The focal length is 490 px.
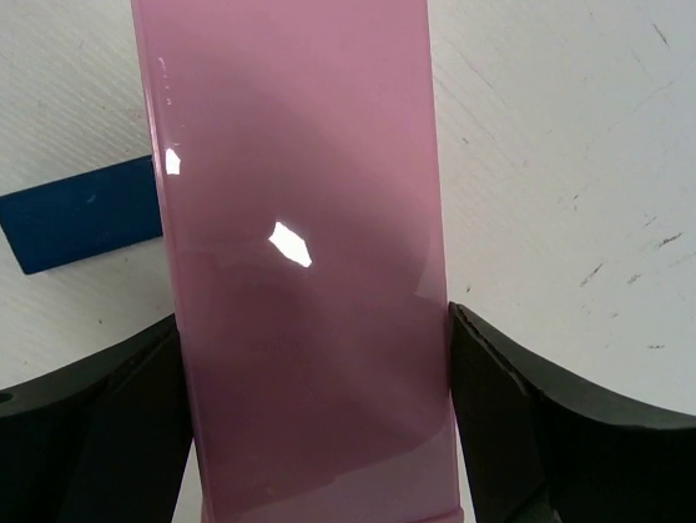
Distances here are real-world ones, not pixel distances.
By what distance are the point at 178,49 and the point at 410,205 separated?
0.065 meters

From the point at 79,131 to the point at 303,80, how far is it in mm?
114

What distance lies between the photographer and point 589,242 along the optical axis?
0.235 meters

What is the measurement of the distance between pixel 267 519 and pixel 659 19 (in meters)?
0.245

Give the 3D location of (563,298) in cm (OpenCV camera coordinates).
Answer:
(10.7, 1.9, 24.2)

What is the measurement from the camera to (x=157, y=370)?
0.106 m

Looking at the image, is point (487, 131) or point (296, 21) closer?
point (296, 21)

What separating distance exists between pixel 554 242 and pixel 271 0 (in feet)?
0.579

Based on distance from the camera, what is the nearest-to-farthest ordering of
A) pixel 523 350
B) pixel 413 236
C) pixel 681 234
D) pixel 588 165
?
pixel 523 350, pixel 413 236, pixel 588 165, pixel 681 234

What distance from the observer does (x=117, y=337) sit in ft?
0.682

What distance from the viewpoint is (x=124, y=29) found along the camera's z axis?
17.4 centimetres

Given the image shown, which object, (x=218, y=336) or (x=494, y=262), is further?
(x=494, y=262)

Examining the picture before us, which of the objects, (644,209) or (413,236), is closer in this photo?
(413,236)

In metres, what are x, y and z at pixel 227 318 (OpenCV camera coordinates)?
(-0.029, 0.014, 0.117)

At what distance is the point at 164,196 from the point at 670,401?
297 mm

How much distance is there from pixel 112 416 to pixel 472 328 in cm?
8.3

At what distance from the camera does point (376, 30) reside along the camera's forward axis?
0.381 feet

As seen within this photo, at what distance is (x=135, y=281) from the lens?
0.202m

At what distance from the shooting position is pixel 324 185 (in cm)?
11.8

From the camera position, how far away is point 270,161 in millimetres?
114

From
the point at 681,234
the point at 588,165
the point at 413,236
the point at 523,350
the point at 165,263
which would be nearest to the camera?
the point at 523,350

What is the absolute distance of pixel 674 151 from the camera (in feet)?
0.748

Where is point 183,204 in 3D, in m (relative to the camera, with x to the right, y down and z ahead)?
(-0.037, -0.013, 0.110)
